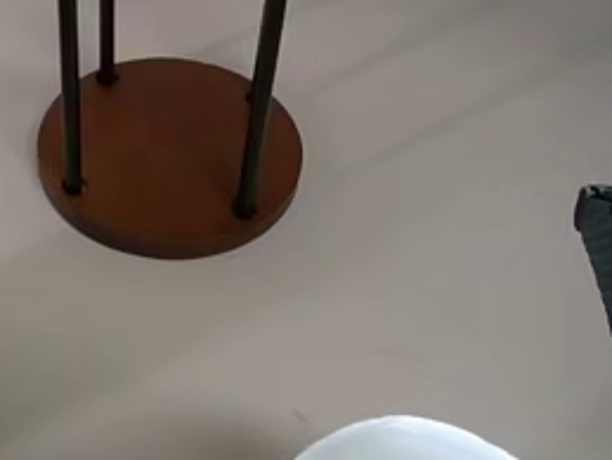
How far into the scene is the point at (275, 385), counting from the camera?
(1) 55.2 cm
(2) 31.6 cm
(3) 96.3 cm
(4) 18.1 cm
2

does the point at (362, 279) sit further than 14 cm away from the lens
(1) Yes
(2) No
1

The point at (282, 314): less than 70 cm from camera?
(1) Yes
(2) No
1

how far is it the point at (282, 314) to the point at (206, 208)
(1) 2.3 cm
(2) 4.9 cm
2

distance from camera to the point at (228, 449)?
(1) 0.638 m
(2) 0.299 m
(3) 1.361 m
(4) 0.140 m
2

